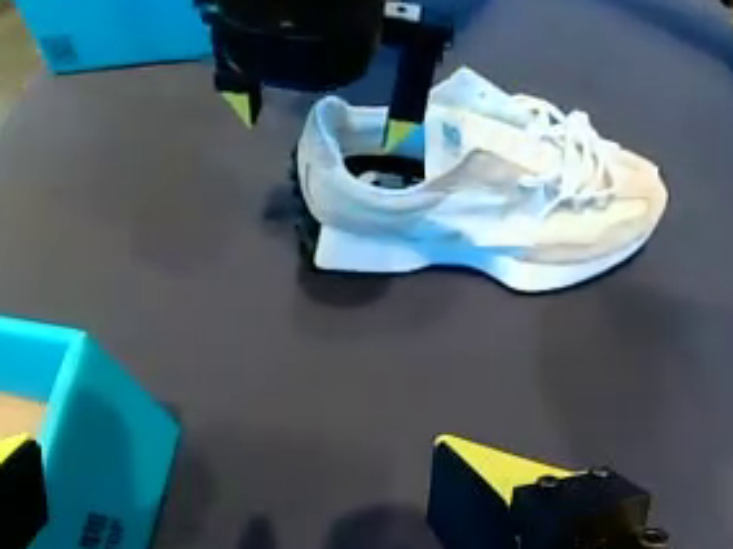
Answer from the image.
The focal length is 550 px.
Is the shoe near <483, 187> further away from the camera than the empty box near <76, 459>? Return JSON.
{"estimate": true}
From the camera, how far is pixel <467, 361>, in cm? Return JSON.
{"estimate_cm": 37.2}
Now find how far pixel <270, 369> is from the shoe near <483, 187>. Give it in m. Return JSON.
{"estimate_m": 0.186}
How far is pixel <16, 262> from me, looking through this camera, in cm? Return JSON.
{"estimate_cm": 42.5}
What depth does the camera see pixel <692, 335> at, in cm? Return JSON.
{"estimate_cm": 37.3}
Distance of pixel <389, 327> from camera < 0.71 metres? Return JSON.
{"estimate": true}
